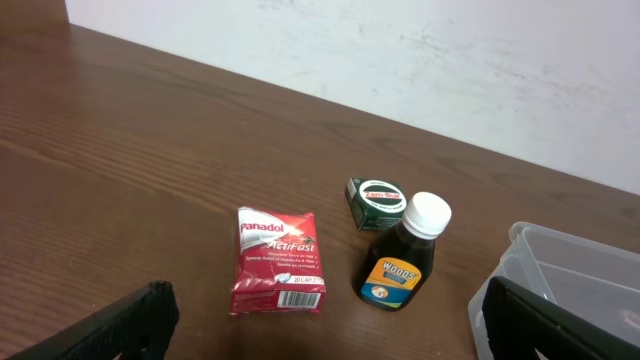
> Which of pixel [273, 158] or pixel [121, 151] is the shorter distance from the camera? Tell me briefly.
From the camera's viewpoint, the closer of pixel [273, 158] and pixel [121, 151] is pixel [121, 151].
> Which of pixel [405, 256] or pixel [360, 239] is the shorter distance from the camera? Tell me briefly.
From the camera's viewpoint, the closer of pixel [405, 256] and pixel [360, 239] is pixel [405, 256].
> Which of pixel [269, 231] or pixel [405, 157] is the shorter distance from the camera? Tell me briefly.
From the camera's viewpoint, the closer of pixel [269, 231] and pixel [405, 157] is pixel [269, 231].
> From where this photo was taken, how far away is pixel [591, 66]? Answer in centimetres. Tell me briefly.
Pixel [591, 66] sits 51.5cm from the camera.
